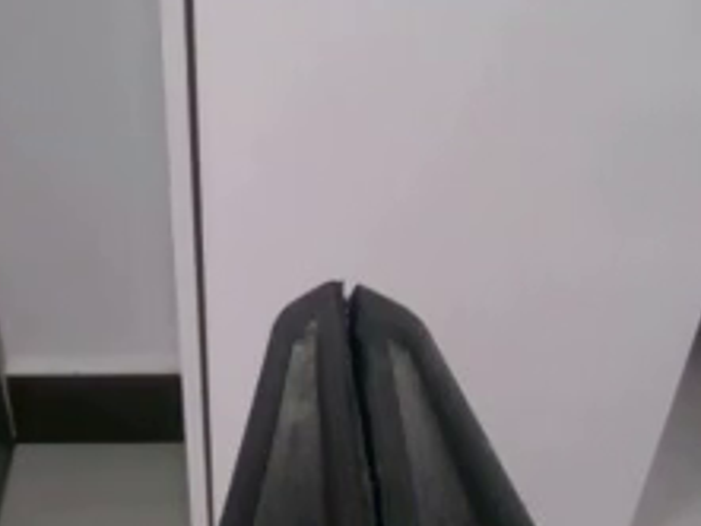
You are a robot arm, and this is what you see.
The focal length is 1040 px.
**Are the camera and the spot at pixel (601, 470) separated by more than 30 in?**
nope

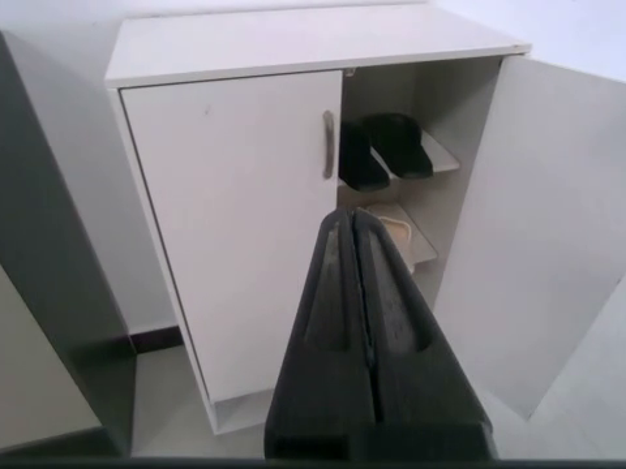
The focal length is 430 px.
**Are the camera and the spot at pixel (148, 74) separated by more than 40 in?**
nope

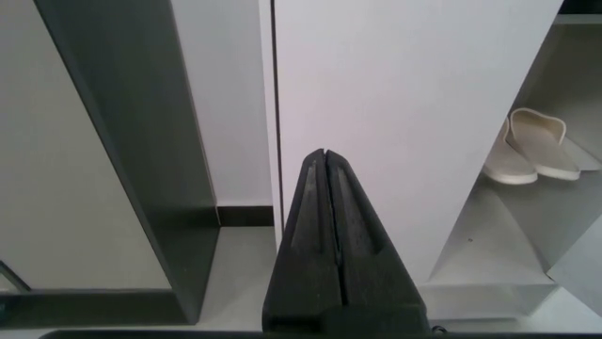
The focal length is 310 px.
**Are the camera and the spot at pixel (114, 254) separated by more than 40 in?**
nope

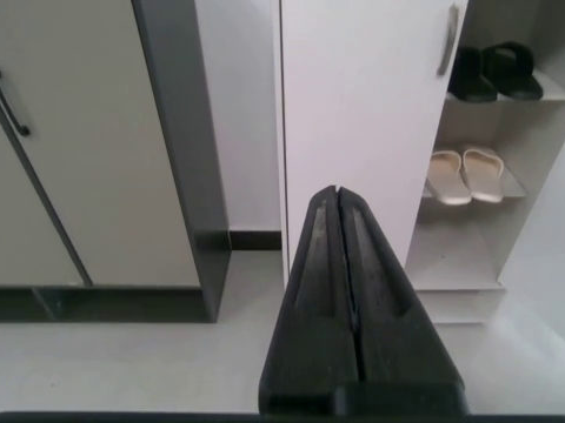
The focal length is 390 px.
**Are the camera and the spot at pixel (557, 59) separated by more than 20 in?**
yep

